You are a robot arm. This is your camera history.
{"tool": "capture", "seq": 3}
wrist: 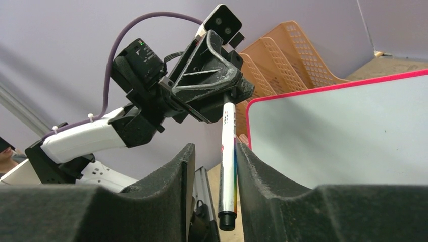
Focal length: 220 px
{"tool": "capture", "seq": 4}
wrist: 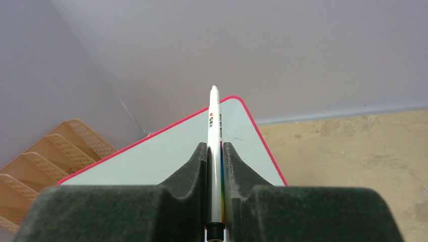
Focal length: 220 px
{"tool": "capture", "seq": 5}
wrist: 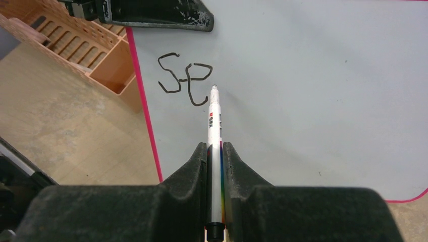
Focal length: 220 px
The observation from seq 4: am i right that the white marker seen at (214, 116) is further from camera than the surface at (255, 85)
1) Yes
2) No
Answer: 2
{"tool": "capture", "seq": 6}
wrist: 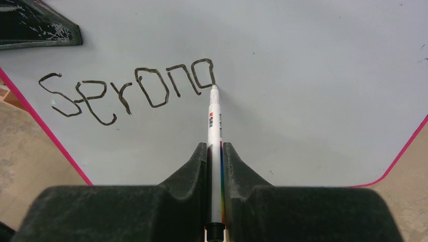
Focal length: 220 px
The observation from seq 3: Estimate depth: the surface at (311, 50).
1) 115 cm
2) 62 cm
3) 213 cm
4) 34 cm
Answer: 2
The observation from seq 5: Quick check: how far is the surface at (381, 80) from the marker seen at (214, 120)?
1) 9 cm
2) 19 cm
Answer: 2
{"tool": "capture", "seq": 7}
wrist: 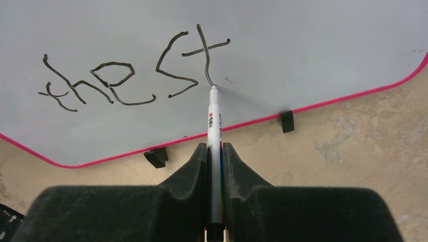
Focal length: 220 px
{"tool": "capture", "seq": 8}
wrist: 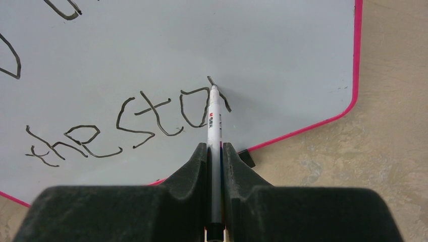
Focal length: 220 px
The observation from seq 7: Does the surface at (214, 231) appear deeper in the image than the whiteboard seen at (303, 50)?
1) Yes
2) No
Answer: 2
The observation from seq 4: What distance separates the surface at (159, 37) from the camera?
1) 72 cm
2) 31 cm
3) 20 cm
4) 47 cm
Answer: 1
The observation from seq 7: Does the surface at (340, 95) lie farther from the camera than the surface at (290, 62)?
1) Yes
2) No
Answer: 1
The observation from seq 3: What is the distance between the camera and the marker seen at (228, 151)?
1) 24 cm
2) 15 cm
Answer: 2
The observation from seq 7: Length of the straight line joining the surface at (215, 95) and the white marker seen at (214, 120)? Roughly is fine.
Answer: 3 cm
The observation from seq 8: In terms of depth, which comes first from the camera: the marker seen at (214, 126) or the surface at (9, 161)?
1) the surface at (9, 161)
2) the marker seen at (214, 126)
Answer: 2
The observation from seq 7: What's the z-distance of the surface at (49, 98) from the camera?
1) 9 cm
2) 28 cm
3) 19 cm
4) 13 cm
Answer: 3
